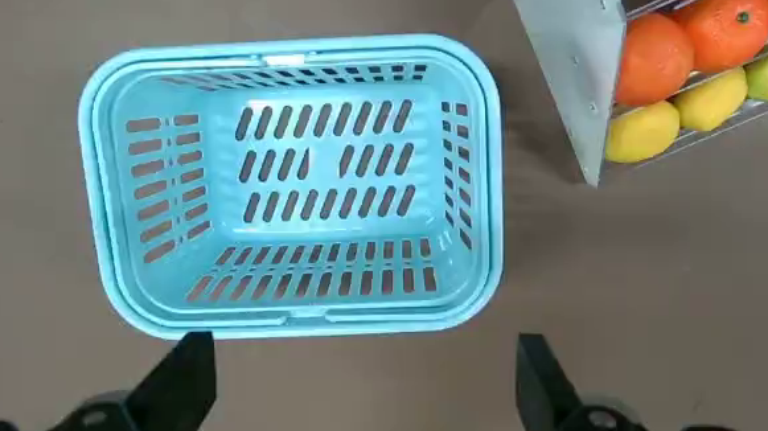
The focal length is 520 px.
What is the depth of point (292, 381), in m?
0.61
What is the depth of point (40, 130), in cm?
57.0
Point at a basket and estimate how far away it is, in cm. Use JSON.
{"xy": [296, 320], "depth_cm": 41.8}
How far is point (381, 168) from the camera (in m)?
0.57
